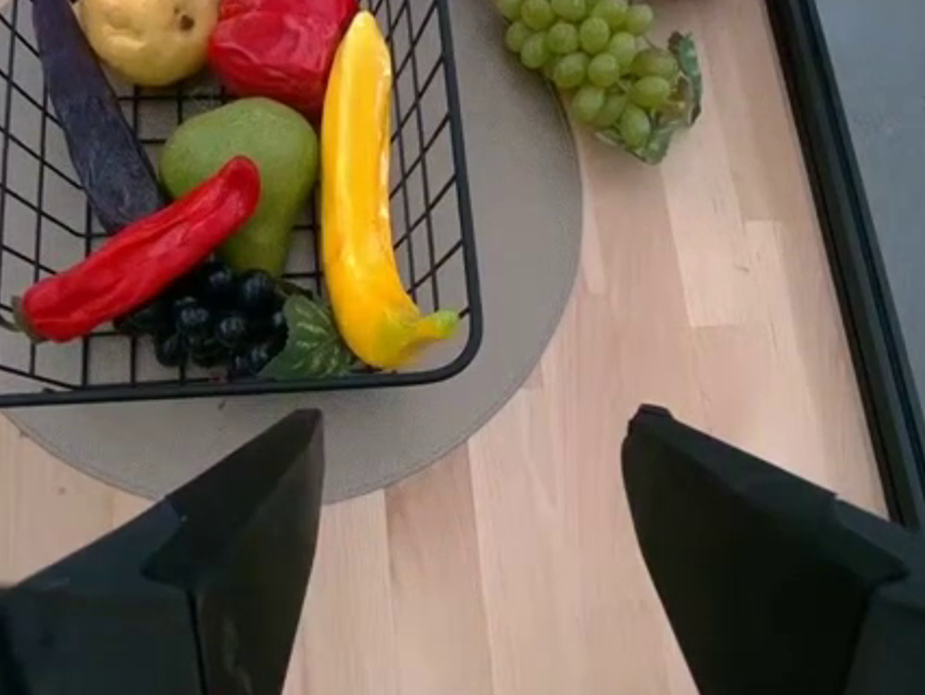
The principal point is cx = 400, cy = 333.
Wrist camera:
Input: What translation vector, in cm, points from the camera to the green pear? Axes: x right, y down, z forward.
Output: -9.1, -8.9, 33.9
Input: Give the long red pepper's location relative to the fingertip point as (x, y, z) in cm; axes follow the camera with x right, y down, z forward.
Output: -12.6, -5.2, 20.8
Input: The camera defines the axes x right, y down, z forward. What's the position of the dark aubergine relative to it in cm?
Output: -15.7, -12.1, 35.2
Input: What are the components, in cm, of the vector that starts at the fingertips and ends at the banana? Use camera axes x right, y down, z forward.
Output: -3.0, -9.1, 23.0
